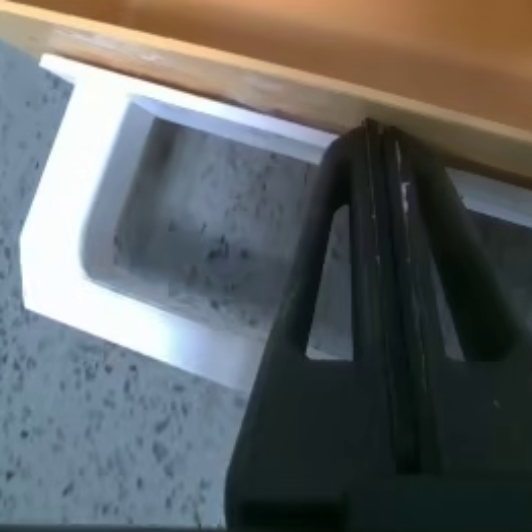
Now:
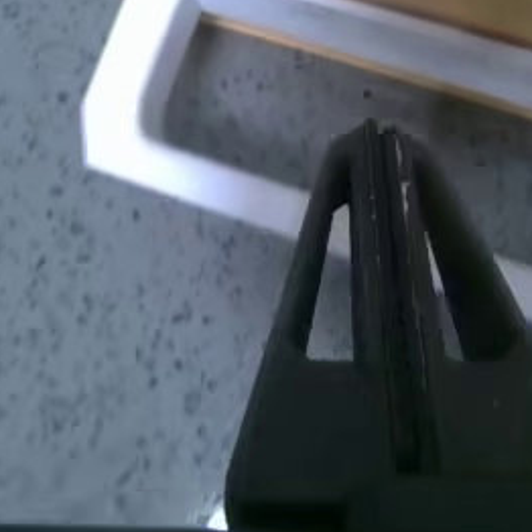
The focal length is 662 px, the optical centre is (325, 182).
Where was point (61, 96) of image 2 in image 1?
hidden
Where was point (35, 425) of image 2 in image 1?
[67, 373]
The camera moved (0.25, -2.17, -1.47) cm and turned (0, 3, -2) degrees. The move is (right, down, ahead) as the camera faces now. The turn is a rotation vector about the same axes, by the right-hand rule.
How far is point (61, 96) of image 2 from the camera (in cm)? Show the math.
In image 1: hidden, so can't triangulate
Depth ≈ 21.4 cm
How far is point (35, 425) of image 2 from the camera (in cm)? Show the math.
In image 1: (67, 373)
Lens distortion: small
Without the rotation = (67, 373) rotated by (0, -3, 2) degrees = (19, 367)
Shift in y = 367 - 425 = -58 px
Pixels from centre = 367 - 182 = 185 px
Depth = (focal length * move down - pixels from centre * move ahead) / shift = (662 * (-2.17) - 185 * (-1.47)) / (-58) = (-1436.54 - (-271.95)) / (-58) = -1164.59 / (-58) = 20.1 cm
